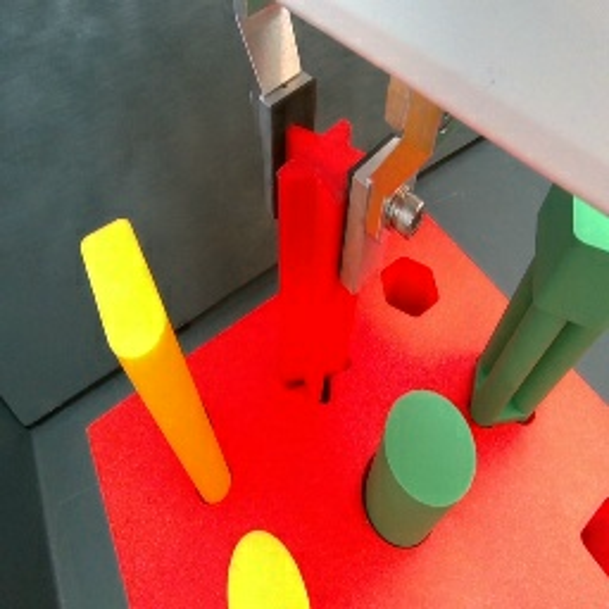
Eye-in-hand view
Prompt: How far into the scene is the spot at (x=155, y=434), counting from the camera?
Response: About 18.8 centimeters

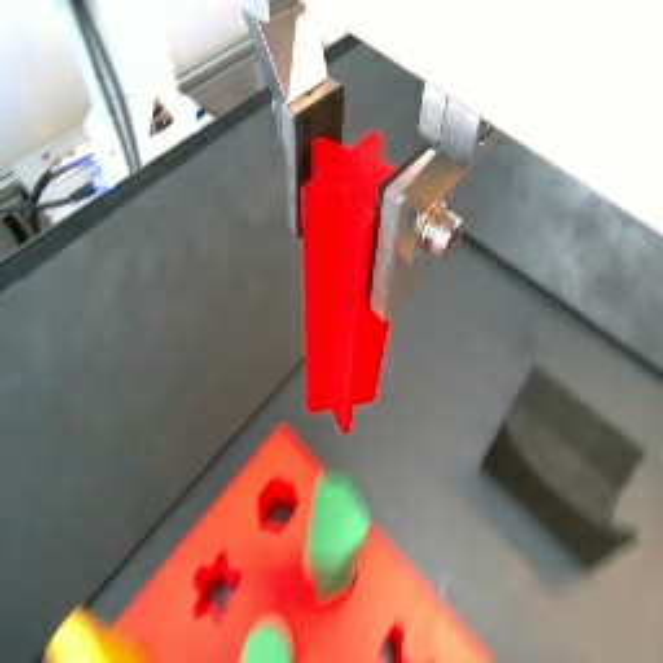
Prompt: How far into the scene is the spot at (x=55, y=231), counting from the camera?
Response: About 38.6 centimeters

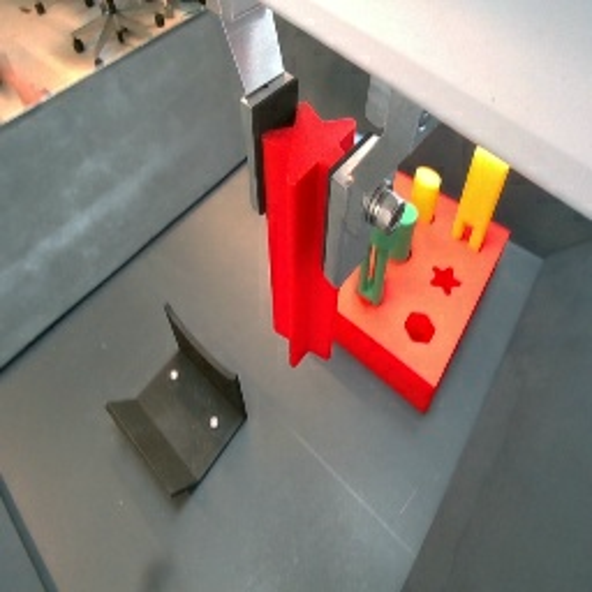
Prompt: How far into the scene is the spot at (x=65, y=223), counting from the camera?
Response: About 52.4 centimeters

